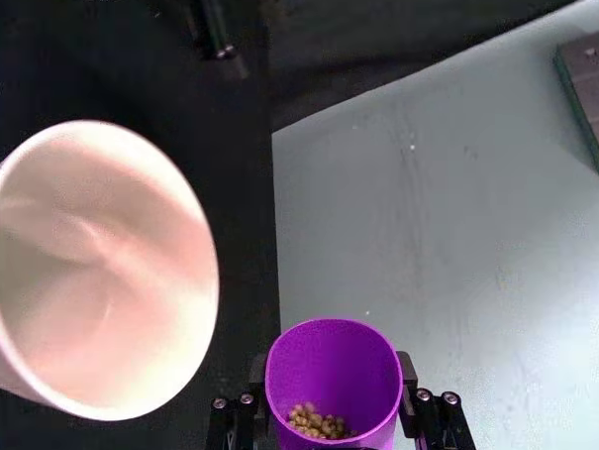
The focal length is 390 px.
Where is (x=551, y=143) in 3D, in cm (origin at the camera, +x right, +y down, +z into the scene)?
(45.4, -14.7, 68.9)

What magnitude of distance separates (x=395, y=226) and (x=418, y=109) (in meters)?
0.260

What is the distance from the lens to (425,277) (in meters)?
0.704

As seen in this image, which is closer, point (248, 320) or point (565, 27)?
point (248, 320)

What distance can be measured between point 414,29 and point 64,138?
0.759 metres

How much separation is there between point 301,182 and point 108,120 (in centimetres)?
60.3

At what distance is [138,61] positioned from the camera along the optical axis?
336mm

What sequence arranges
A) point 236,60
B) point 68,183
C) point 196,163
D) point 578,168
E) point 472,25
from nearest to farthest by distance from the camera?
point 68,183
point 236,60
point 196,163
point 578,168
point 472,25

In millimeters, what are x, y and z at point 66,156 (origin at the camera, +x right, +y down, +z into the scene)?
(-106, -31, 178)

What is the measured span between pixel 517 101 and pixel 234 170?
596 mm

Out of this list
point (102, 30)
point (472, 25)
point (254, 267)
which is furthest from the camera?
point (472, 25)

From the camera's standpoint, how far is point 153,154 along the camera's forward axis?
21.2 cm

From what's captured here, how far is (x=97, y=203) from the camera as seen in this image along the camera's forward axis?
0.226 m

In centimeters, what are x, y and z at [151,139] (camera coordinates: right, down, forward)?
(-12.6, -7.3, 33.4)

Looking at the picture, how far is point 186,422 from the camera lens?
0.304 metres

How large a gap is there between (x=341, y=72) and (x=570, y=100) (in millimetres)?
427

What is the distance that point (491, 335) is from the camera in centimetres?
63.4

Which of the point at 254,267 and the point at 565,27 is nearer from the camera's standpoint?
the point at 254,267

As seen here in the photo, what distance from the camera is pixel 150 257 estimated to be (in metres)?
0.246

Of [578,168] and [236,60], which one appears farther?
[578,168]

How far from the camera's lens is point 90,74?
28.4 cm

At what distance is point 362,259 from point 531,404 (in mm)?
357

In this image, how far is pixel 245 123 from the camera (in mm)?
504
